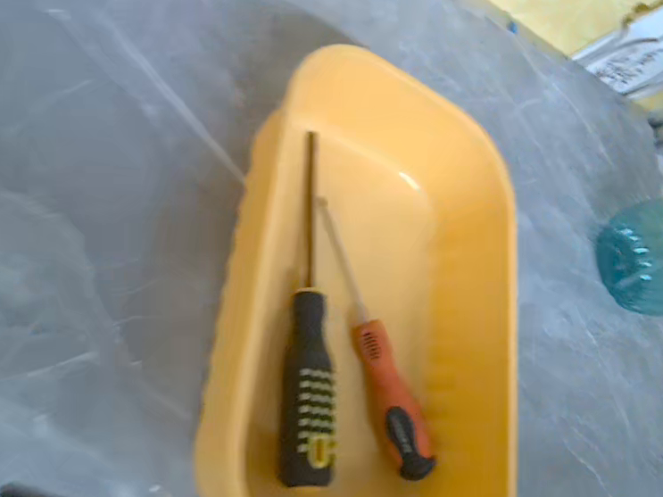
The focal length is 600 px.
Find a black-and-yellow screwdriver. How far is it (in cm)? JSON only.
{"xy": [310, 384], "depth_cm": 29.6}
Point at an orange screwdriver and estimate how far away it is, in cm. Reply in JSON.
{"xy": [387, 391], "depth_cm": 33.4}
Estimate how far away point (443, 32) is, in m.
0.493
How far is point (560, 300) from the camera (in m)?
0.487
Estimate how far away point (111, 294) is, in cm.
28.1
